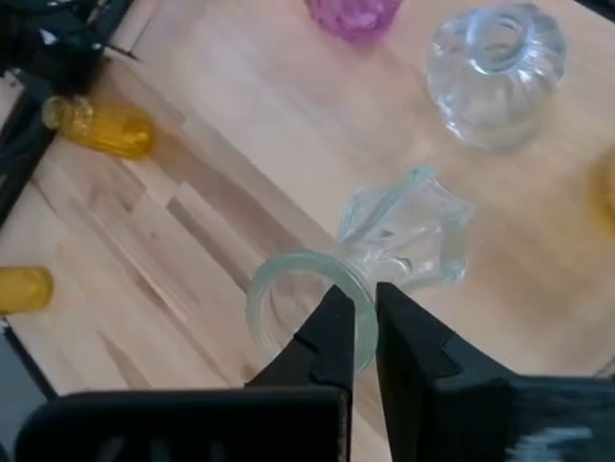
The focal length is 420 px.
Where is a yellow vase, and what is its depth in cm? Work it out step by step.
Pixel: (112, 128)
Edge pixels: (92, 148), (103, 104)
Size in pixels = √((103 - 92)² + (148 - 104)²) = 45 px
True size ≈ 5.0 cm
Distance from the camera = focal length × true size / size in pixels = 420 × 5.0 / 45 = 46.7 cm
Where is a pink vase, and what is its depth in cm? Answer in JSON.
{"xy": [356, 19], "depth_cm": 23.5}
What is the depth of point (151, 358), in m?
0.518
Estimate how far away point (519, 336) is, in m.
0.240
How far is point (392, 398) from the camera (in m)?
0.078
